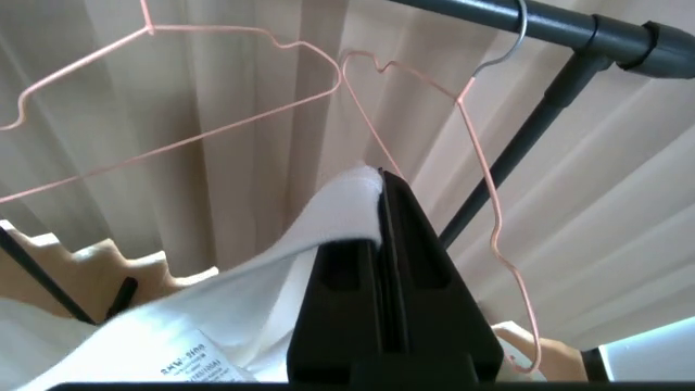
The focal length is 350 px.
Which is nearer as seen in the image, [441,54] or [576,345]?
[441,54]

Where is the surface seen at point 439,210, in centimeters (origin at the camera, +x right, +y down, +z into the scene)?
(24.4, 4.0, 91.3)

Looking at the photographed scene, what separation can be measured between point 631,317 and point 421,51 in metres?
1.201

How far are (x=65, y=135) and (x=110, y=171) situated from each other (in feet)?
0.453

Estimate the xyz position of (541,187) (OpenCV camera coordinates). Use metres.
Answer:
(0.405, -0.015, 0.723)

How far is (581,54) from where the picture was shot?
10.22 inches

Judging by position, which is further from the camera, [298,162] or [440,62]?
[298,162]

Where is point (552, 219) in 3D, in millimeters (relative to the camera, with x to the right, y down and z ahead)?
(482, 59, 814)

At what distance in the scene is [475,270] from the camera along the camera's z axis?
3.484 feet

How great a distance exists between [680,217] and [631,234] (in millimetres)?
93

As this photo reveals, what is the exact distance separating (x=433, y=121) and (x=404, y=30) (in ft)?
0.524

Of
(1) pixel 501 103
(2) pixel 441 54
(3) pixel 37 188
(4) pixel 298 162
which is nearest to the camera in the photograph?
(2) pixel 441 54

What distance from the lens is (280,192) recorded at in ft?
2.968

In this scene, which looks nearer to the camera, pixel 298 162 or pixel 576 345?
pixel 298 162

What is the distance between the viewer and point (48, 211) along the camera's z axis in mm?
1065

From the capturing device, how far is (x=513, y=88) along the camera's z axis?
2.044 feet

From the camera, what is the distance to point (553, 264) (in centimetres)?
95.7

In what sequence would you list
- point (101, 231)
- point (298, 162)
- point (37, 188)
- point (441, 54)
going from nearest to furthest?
point (441, 54) < point (298, 162) < point (37, 188) < point (101, 231)

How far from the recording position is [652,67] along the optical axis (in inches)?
9.75

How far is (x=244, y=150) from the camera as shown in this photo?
0.724 m

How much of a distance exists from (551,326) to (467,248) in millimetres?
681

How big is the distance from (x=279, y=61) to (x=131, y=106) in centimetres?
30.4

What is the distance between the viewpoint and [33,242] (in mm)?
1251
